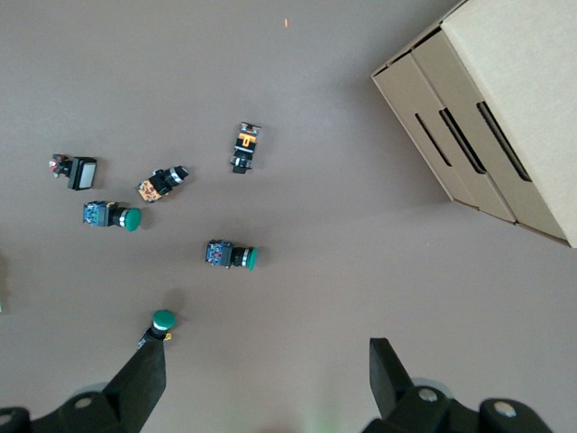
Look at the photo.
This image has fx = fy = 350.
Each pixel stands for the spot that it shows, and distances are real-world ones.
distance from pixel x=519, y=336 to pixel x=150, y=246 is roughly 67.2 cm
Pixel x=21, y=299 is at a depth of 59.9 cm.
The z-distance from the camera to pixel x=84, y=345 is 62.1 cm.
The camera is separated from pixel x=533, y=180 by 31.2 cm.
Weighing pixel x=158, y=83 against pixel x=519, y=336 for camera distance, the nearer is pixel x=158, y=83.
